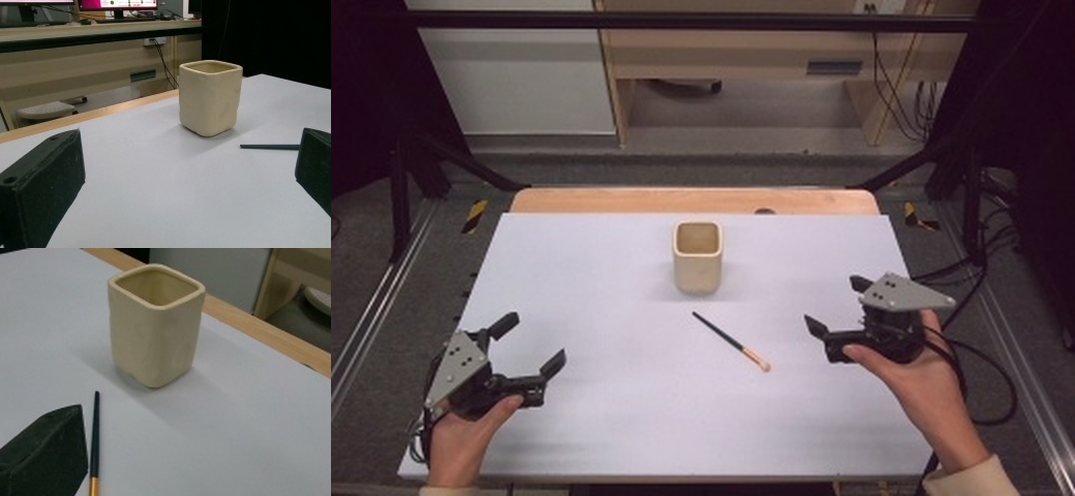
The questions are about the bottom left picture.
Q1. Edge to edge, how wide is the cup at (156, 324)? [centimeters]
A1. 9.4 centimeters

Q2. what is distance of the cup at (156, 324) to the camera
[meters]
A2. 0.280 meters

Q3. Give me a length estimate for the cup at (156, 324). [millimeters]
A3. 137 millimeters

